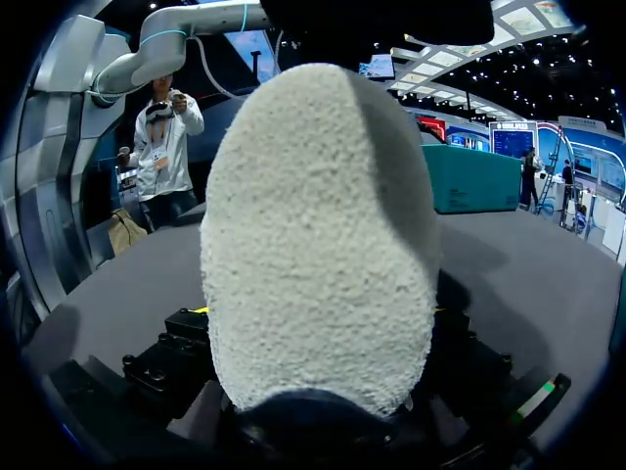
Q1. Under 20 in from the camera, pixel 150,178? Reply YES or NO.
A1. NO

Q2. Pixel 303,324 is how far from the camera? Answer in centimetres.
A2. 4.2

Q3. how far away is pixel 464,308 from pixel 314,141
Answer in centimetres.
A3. 17.1

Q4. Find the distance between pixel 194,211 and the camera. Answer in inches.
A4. 19.3

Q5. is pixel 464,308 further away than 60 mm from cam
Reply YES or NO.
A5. YES

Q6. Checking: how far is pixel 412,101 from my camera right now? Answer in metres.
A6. 5.517

